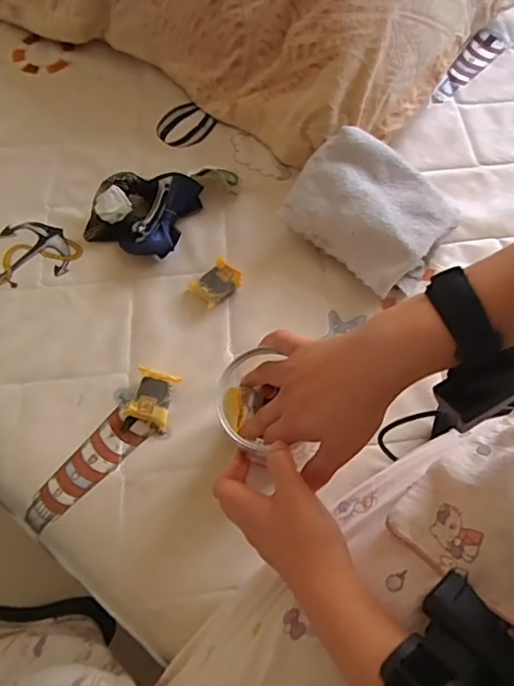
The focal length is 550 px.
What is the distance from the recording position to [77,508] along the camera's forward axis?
503mm

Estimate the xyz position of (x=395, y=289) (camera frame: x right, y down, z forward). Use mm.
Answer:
(148, -58, 577)

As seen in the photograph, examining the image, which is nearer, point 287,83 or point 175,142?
point 287,83

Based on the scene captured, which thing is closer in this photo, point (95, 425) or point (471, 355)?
point (471, 355)

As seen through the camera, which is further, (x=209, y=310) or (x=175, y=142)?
(x=175, y=142)

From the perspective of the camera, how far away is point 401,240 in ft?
1.803

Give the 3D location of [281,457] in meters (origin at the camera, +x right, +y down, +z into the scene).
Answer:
(0.017, 0.079, 0.385)

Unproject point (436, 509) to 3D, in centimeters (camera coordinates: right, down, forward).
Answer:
(12.4, 11.4, 38.4)

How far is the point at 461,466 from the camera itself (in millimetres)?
393

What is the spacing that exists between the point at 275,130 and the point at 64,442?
0.415 m

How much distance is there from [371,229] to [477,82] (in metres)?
0.331

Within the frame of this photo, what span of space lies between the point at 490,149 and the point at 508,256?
1.316ft

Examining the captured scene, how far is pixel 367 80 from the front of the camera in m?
0.584

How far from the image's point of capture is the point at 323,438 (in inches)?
14.82

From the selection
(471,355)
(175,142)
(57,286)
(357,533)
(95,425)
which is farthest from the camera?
(175,142)

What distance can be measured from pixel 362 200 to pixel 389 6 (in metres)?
0.229

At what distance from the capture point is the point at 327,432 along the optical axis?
1.225 feet

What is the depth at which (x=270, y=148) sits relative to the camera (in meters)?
0.659

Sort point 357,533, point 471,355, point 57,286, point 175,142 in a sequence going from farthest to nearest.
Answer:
point 175,142, point 57,286, point 357,533, point 471,355

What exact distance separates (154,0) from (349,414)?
561 millimetres

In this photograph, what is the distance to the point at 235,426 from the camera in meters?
0.461

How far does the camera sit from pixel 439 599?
33.5cm

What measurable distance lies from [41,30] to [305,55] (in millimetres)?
388
